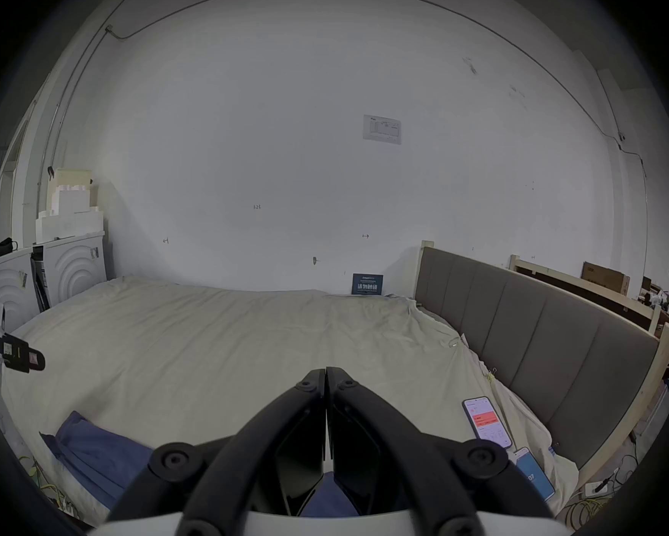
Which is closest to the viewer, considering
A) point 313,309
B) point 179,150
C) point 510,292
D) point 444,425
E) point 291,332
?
point 444,425

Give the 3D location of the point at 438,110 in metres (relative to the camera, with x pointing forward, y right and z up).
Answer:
(1.032, 0.659, 0.999)

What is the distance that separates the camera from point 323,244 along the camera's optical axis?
1174 millimetres

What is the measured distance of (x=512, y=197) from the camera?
1.17 meters

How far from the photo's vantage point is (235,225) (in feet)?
3.67

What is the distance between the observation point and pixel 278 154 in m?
1.06

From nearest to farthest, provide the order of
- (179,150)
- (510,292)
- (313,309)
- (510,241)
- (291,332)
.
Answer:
(510,292) → (291,332) → (313,309) → (179,150) → (510,241)

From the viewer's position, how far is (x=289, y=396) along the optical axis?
7.4cm

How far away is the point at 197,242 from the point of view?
1.12 metres

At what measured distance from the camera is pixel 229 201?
3.576ft

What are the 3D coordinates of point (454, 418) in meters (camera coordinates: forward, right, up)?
(0.356, 0.271, -0.333)

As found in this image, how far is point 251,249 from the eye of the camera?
1152 mm

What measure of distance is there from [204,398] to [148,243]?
128.3cm

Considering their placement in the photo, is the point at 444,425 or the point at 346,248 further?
the point at 346,248

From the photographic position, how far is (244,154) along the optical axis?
104.1 centimetres

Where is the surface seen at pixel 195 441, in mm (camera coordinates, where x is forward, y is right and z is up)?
(258, -259, -322)

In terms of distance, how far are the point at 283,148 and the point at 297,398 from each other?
123.6cm

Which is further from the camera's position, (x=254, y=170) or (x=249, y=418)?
(x=254, y=170)

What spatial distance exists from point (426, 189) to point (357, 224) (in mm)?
467

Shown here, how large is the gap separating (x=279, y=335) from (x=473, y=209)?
132.6cm

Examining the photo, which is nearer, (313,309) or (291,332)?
(291,332)

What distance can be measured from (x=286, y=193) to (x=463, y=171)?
1.08 metres

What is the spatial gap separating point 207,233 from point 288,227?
491mm
